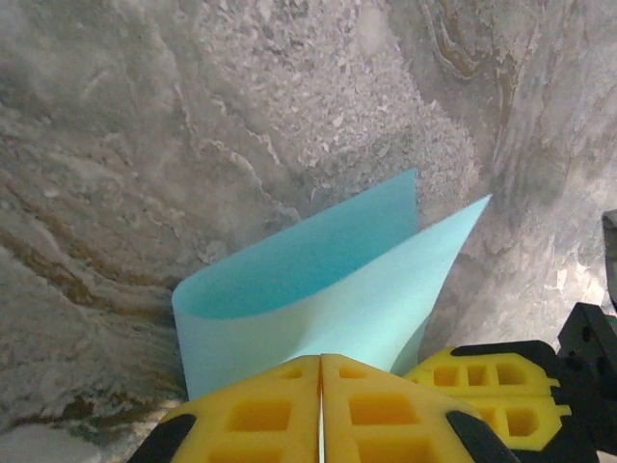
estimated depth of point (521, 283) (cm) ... 24.8
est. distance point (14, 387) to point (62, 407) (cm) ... 1.0
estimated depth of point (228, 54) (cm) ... 7.8
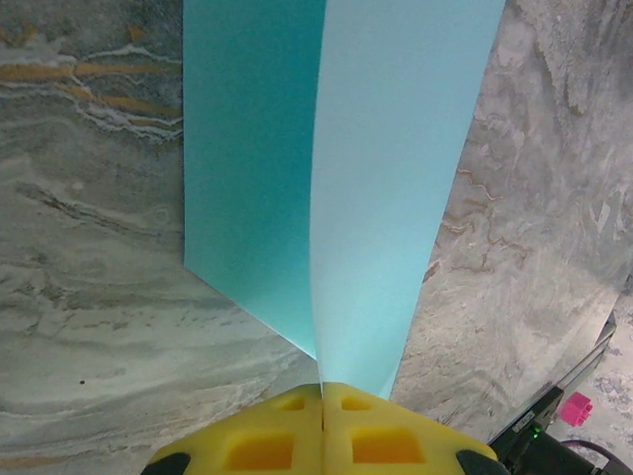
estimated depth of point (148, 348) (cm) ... 9.9
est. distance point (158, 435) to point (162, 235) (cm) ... 5.7
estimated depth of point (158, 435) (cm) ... 11.1
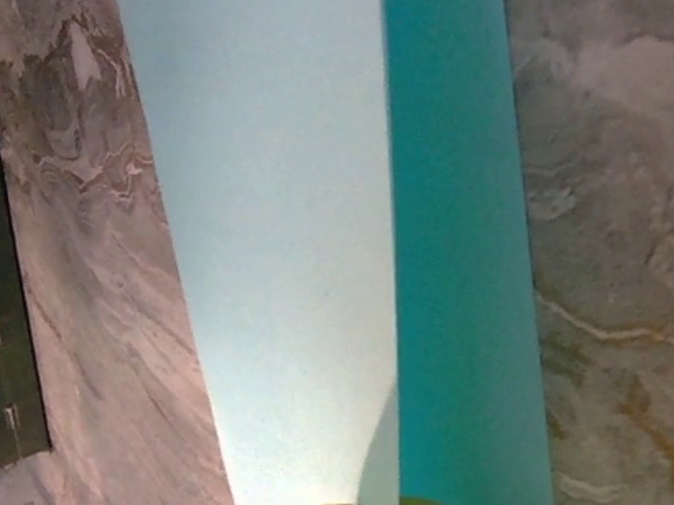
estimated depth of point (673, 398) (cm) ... 6.4
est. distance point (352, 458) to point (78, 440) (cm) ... 31.1
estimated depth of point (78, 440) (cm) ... 37.5
